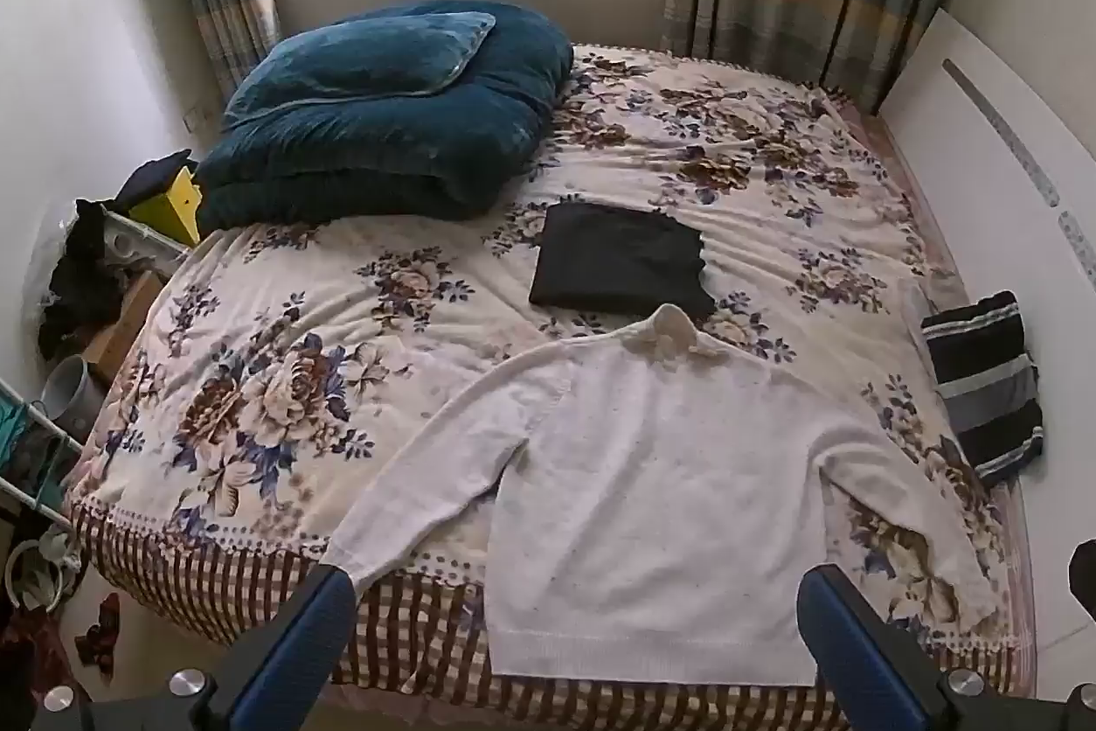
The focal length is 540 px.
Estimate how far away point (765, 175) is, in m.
1.118
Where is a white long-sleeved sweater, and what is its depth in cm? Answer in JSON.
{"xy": [659, 500], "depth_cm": 73.6}
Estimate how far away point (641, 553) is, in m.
0.689
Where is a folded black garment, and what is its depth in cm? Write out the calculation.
Location: (620, 258)
Edge pixels: (539, 250), (702, 272)
Size in the image = √((702 − 539)² + (272 − 250)²) = 164 px
Physical size ≈ 30.0 cm
Distance = focal length × physical size / size in the image = 540 × 30.0 / 164 = 98.8 cm
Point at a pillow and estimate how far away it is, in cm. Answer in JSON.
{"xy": [367, 61], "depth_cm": 95.1}
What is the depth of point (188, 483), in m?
0.704
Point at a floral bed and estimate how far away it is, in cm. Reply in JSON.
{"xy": [293, 344], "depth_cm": 85.1}
